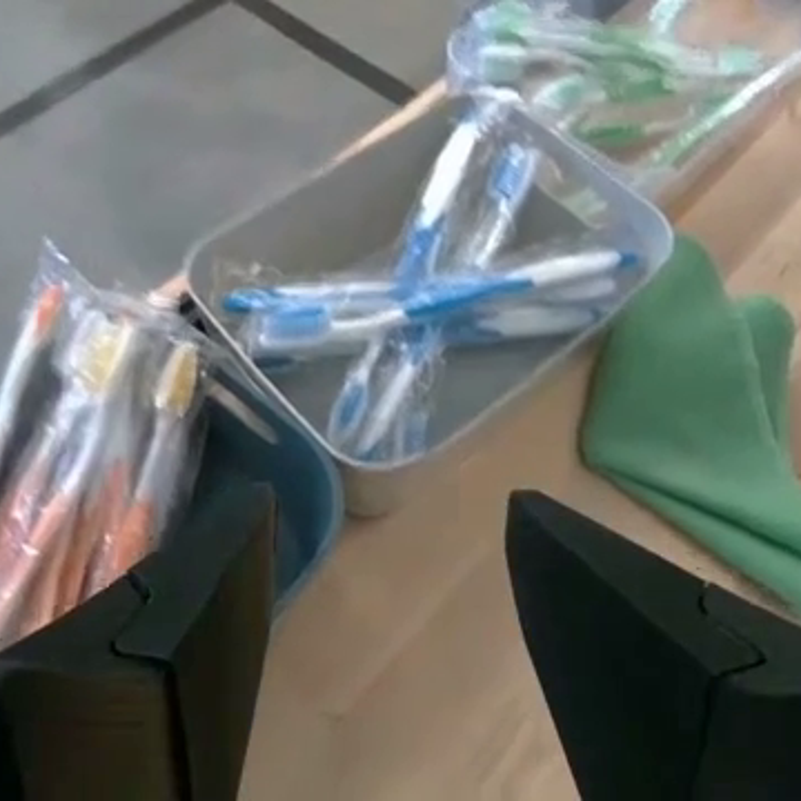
Projected onto the approach axis, the distance from the fingertips to the green cloth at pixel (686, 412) comes to 24.0 centimeters.
Centering the tool tip on the green cloth calls for a sideways translation of 16.8 centimeters right.
